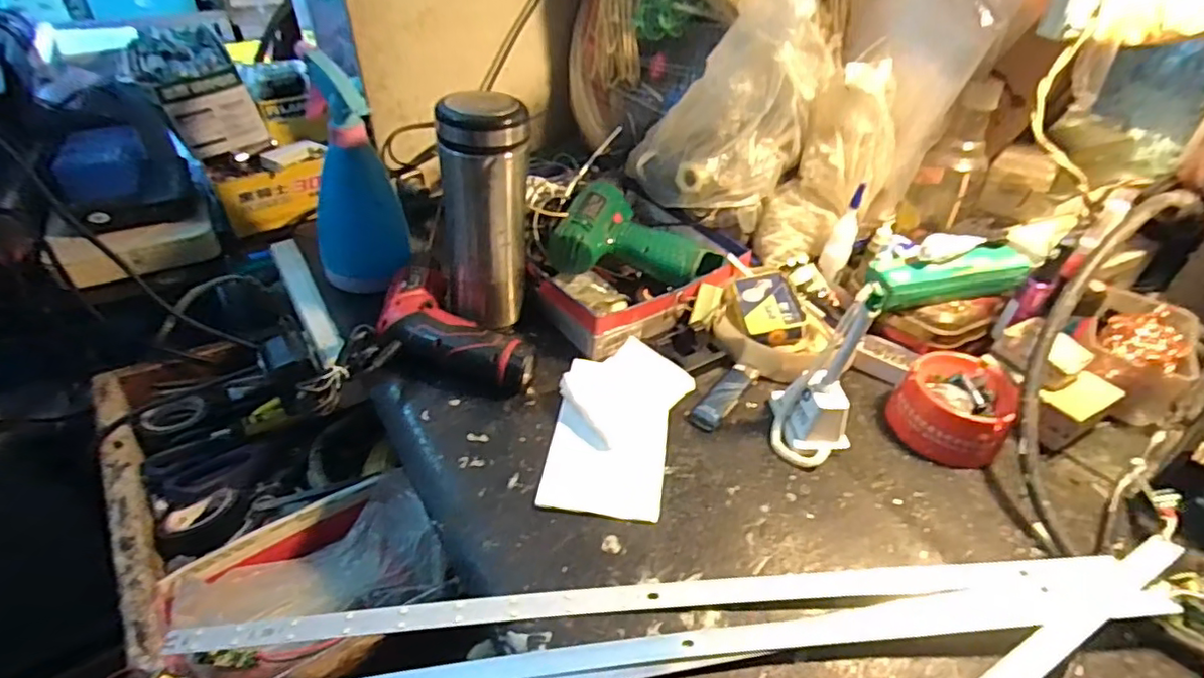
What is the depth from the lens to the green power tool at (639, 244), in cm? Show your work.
Edge pixels: (577, 193), (705, 275)
True span across the view: about 14.8 cm
Span in the image = sqrt((705 - 577)^2 + (275 - 193)^2) = 152 px
Focal length: about 600 px
Depth = focal length * true span / span in the image = 600 * 14.8 / 152 = 58.4 cm
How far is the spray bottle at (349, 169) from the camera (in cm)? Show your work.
Edge pixels: (323, 51), (346, 292)
True span across the view: about 21.7 cm
Span in the image = sqrt((346 - 323)^2 + (292 - 51)^2) = 242 px
Depth = focal length * true span / span in the image = 600 * 21.7 / 242 = 53.8 cm
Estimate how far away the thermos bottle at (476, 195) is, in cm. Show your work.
Edge pixels: (482, 91), (482, 325)
True span across the view: about 19.9 cm
Span in the image = 325 - 91 = 234 px
Depth = focal length * true span / span in the image = 600 * 19.9 / 234 = 51.0 cm
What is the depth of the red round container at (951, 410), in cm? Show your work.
Edge pixels: (883, 409), (1019, 409)
True span across the view: about 10.9 cm
Span in the image = 1019 - 883 = 136 px
Depth = focal length * true span / span in the image = 600 * 10.9 / 136 = 48.1 cm
